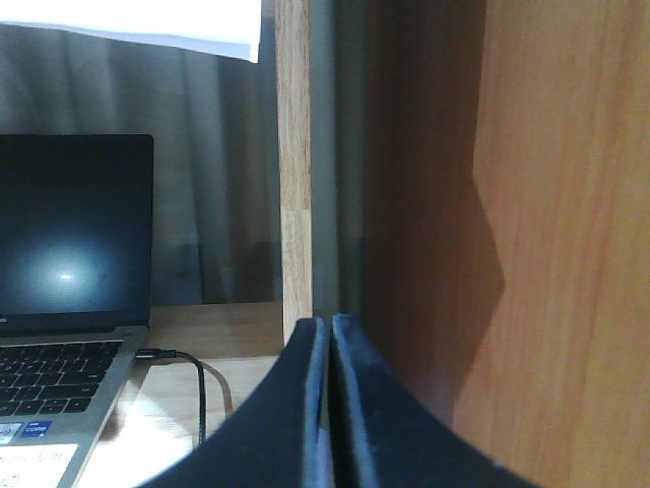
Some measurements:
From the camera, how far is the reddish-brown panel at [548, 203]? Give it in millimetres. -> Approx. 284 millimetres.
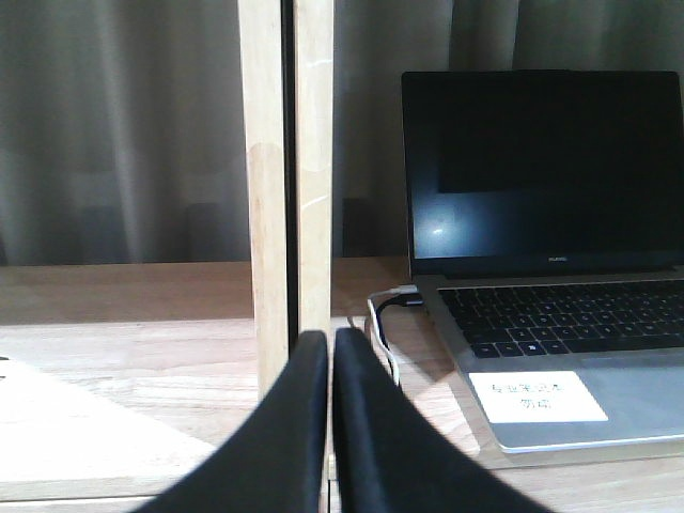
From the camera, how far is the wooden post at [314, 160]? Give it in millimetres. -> Approx. 261 millimetres.
